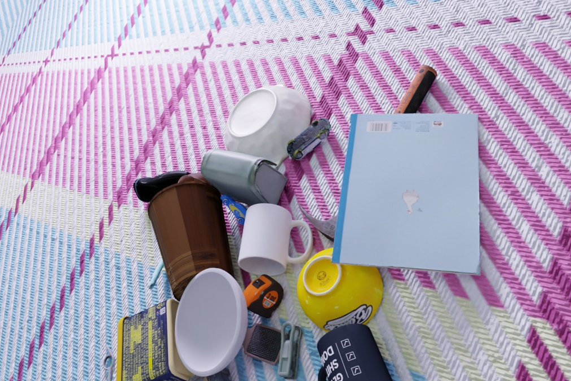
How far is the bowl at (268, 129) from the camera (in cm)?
96.8
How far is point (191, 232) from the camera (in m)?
0.796
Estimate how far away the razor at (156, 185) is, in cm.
105.8
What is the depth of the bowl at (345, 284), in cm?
70.1
